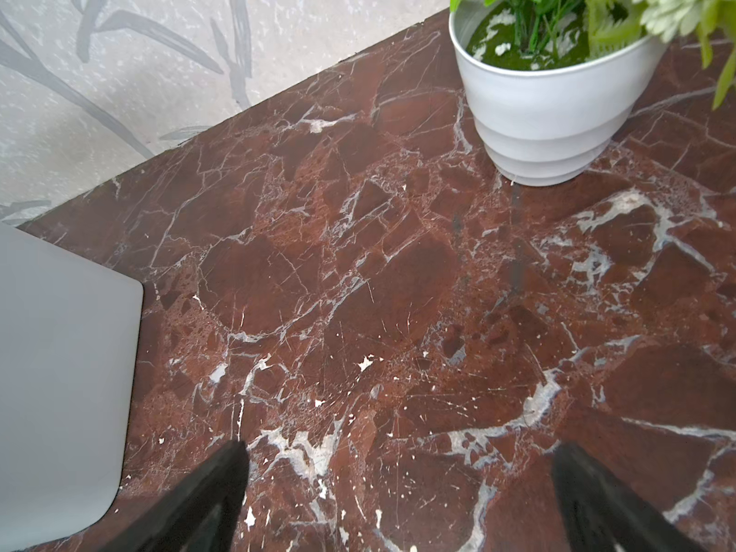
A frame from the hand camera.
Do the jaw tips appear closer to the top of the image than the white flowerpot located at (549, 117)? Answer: No.
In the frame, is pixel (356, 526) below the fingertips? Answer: Yes.
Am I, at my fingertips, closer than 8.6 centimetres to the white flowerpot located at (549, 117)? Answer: No.
